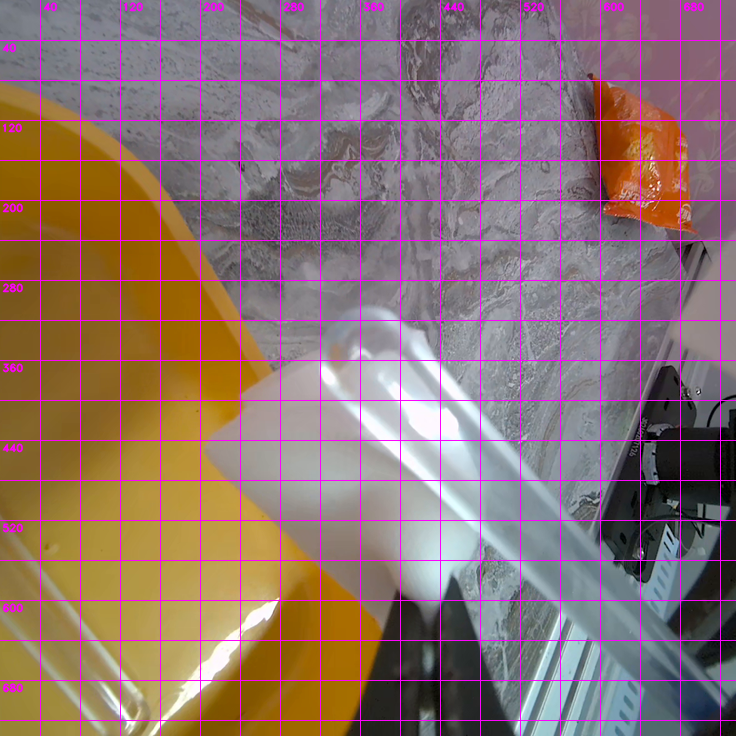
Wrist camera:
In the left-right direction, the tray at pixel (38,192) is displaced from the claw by 14 cm to the left.
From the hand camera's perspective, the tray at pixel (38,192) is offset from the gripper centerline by 7 cm up.
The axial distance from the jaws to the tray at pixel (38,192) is 9 cm.
